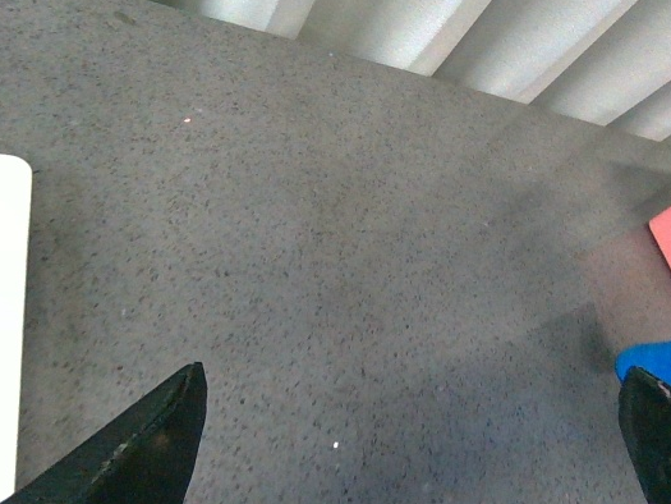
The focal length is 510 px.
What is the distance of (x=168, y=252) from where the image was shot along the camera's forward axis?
306 mm

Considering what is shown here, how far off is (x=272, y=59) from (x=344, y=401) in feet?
0.949

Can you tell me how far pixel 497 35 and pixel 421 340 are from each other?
0.358m

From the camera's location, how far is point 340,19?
478 millimetres

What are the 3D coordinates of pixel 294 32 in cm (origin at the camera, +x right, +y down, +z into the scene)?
(-3.6, -19.5, 46.7)

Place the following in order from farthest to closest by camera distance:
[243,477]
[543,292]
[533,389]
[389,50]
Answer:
[389,50]
[543,292]
[533,389]
[243,477]

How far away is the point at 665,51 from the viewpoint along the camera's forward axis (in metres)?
0.577

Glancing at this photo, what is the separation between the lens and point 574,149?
2.030 feet

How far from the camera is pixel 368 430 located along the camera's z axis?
30.5 centimetres

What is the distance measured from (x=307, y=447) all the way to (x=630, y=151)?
2.115 feet

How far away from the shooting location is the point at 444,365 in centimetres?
35.8

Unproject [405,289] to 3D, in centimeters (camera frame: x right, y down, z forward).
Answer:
(5.2, 2.8, 37.6)

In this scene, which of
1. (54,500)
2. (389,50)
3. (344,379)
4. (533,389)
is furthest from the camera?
(389,50)

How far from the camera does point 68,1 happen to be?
0.368m

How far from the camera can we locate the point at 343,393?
31.0 centimetres

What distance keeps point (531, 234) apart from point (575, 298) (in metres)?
0.074

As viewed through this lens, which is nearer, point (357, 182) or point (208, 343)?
point (208, 343)

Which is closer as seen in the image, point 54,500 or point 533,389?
point 54,500

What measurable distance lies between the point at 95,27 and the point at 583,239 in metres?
0.478

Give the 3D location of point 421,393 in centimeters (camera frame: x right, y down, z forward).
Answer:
(5.8, 9.5, 33.6)

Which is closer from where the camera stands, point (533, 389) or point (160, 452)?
point (160, 452)

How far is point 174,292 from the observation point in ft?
0.967

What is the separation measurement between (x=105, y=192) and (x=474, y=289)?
27.7 centimetres
